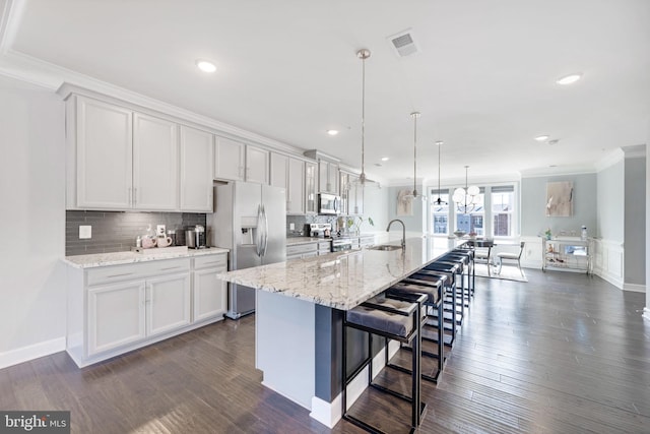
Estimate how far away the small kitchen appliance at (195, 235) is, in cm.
339.6
